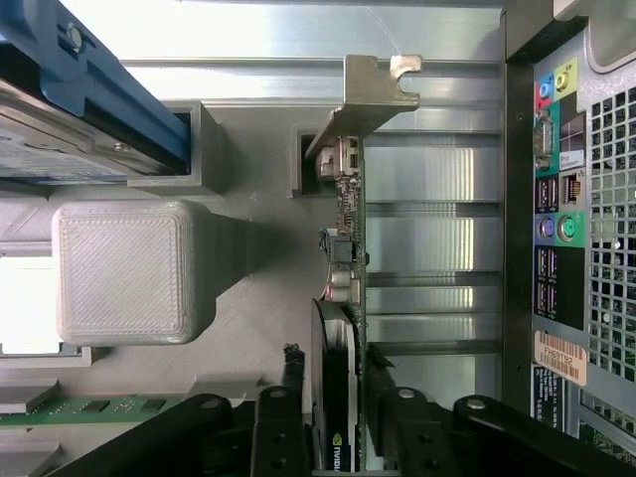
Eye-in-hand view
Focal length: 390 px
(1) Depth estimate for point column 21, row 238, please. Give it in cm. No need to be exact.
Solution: 21
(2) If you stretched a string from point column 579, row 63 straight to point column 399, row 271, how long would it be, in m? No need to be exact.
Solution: 0.13
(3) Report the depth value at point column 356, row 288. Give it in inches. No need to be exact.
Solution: 5
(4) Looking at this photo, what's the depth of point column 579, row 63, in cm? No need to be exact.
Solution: 17
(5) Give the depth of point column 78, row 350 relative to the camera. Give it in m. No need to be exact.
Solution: 0.20
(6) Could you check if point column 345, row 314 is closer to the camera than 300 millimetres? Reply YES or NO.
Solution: YES
